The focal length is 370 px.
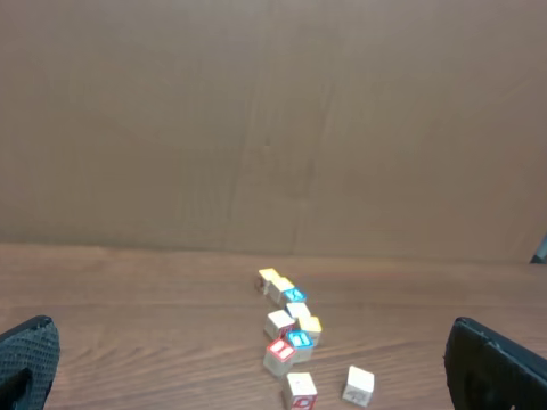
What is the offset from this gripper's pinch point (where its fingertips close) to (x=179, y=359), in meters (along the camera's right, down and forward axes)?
(-0.115, 0.168, 0.380)

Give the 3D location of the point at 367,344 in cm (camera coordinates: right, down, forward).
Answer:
(14.4, 21.6, 58.2)

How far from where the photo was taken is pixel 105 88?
57.0 centimetres

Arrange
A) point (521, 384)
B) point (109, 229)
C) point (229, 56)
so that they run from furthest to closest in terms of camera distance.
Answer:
point (109, 229)
point (229, 56)
point (521, 384)

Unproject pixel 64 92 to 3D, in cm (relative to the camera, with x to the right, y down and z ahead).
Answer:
(-32.9, -17.7, 55.7)

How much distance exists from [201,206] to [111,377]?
0.341 metres

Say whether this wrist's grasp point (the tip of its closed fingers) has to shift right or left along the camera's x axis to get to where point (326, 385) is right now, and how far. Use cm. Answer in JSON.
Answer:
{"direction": "right", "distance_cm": 7.7}

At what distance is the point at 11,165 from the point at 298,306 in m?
0.522

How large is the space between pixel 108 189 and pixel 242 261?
11.12 inches

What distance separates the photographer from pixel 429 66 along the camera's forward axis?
0.699m

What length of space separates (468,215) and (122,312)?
0.765 metres

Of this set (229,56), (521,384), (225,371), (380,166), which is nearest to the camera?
(521,384)

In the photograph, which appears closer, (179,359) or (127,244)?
(179,359)

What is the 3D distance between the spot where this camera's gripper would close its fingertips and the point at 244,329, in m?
0.484

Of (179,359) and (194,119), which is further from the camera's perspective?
(194,119)

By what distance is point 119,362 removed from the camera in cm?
44.7

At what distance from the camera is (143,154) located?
0.627m

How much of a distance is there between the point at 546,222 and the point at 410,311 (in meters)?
0.522

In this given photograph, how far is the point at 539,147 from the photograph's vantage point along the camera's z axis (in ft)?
2.789

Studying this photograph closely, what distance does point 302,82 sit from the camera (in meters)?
0.648

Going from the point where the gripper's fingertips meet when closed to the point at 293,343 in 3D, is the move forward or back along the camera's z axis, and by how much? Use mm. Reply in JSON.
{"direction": "forward", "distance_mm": 410}

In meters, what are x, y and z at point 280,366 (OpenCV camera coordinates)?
(0.009, 0.208, 0.479)

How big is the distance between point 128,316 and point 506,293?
2.545 ft

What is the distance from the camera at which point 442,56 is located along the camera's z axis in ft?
2.289

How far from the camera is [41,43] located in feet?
1.714

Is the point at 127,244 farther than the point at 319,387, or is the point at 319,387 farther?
the point at 127,244

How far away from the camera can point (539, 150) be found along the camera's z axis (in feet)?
2.799
